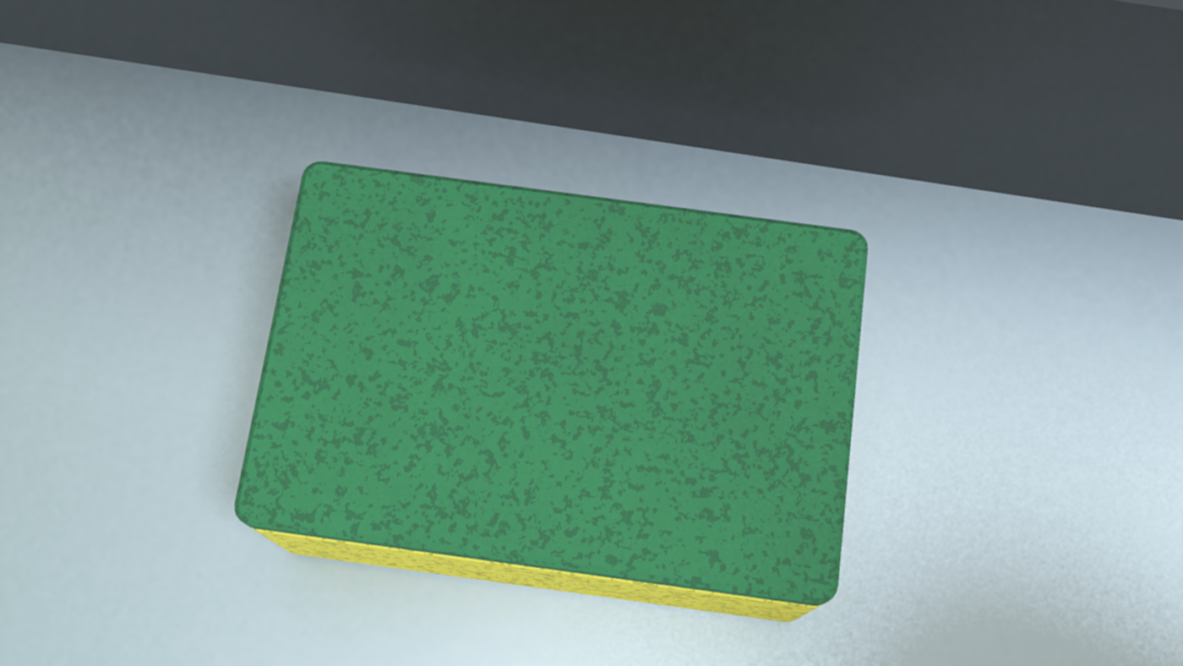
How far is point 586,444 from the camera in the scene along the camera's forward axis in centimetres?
22.7

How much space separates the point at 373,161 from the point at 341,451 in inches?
3.03

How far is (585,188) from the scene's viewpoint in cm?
28.1

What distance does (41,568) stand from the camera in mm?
260

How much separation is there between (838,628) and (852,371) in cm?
5.5

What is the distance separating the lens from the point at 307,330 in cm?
23.2

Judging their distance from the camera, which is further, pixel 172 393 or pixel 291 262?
pixel 172 393

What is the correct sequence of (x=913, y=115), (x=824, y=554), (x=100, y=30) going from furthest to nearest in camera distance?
(x=100, y=30)
(x=913, y=115)
(x=824, y=554)

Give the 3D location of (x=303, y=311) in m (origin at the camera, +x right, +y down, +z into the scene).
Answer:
(-0.047, -0.004, 0.233)

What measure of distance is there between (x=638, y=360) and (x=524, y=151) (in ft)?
0.227

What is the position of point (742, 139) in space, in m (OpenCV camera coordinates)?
(0.029, -0.037, 0.276)

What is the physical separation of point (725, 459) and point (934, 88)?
2.92 inches

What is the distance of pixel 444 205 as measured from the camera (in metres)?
0.238

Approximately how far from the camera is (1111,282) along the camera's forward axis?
27.6cm

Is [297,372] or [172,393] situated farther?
[172,393]

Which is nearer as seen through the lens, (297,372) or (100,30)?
(297,372)

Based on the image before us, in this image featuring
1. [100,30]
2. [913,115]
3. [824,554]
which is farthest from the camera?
[100,30]

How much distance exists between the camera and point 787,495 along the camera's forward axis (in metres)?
0.225

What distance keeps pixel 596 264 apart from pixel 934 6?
6.6cm

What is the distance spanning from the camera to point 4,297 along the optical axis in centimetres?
27.4

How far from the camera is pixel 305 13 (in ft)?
0.836

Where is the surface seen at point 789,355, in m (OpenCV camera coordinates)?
(0.032, 0.004, 0.231)

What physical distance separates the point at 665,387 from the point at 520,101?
0.075m
